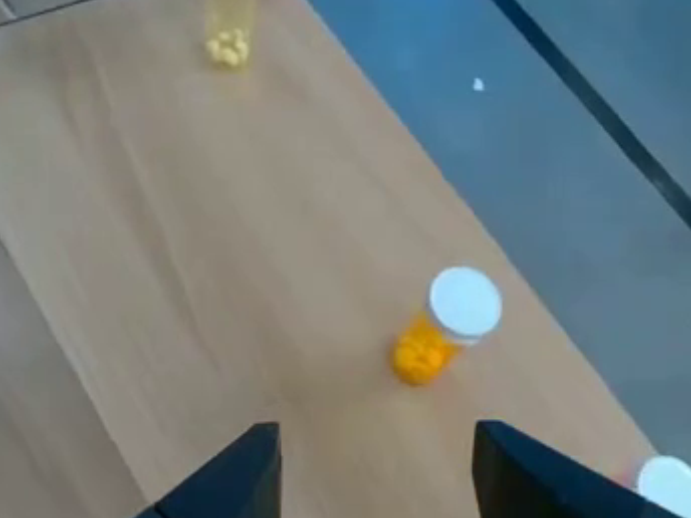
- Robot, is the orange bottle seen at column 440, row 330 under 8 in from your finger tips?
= Yes
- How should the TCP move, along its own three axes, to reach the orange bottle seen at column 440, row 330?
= Right: 1.1 in, then down: 0.9 in, then forward: 4.6 in
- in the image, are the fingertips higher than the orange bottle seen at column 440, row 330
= No
